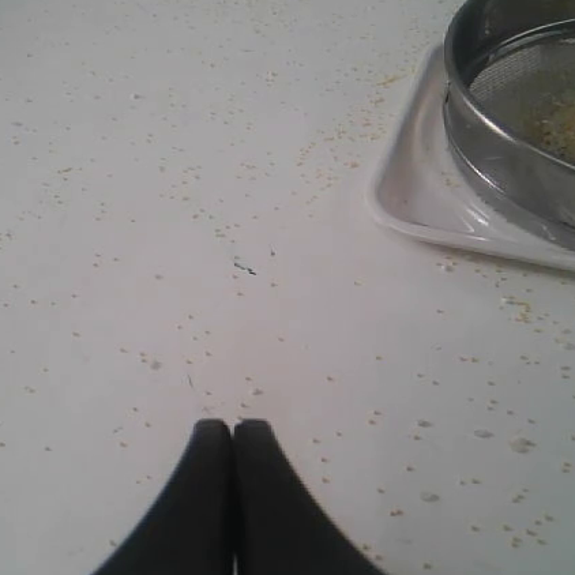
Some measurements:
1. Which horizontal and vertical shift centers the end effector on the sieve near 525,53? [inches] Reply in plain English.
Pointing the fingers straight at the sieve near 525,53 calls for a shift of 7.0 inches right and 2.4 inches up.
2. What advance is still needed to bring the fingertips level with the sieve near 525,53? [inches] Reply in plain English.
The approach depth from the fingertips to the sieve near 525,53 is about 12.8 inches.
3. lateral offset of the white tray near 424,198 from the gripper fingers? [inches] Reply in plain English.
To line the gripper up with the white tray near 424,198, it needs to move 4.0 inches right.
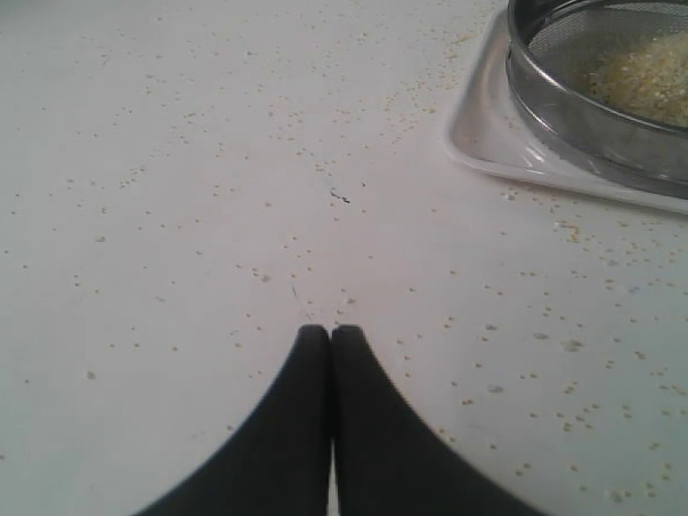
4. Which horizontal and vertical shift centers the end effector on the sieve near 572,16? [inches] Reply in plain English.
Pointing the fingers straight at the sieve near 572,16 calls for a shift of 6.9 inches right and 2.5 inches up.
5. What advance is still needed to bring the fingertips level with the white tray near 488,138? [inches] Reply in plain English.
The approach depth from the fingertips to the white tray near 488,138 is about 9.4 inches.
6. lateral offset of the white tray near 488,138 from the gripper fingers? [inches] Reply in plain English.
To line the gripper up with the white tray near 488,138, it needs to move 4.0 inches right.
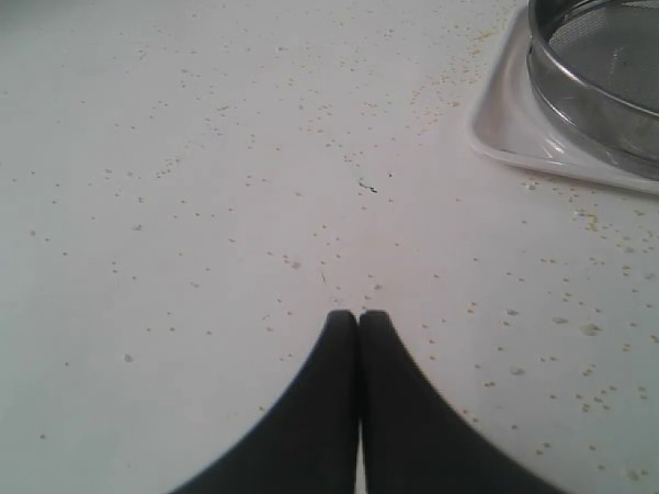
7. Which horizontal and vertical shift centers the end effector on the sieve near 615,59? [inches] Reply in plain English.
Pointing the fingers straight at the sieve near 615,59 calls for a shift of 6.9 inches right and 1.4 inches up.
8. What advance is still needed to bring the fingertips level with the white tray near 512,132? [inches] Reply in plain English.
The approach depth from the fingertips to the white tray near 512,132 is about 9.3 inches.
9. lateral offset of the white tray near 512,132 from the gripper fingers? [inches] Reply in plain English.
To line the gripper up with the white tray near 512,132, it needs to move 4.0 inches right.
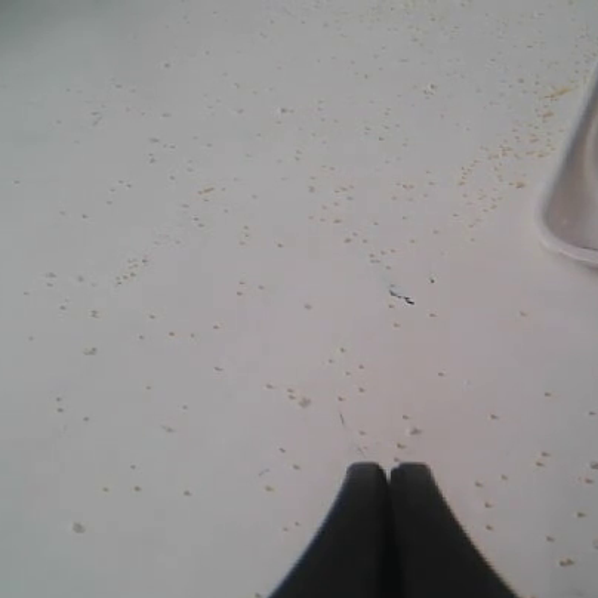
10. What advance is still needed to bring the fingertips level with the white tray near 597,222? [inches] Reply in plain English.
The approach depth from the fingertips to the white tray near 597,222 is about 9.3 inches.
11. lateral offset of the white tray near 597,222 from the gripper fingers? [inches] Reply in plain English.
To line the gripper up with the white tray near 597,222, it needs to move 4.0 inches right.
